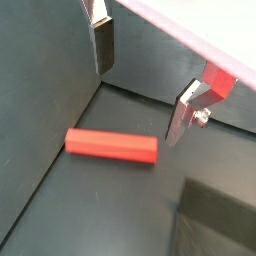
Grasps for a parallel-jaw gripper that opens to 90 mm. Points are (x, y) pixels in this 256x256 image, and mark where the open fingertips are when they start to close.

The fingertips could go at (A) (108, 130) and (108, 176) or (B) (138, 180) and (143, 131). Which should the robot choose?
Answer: A

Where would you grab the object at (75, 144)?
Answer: [[93, 170], [127, 133]]

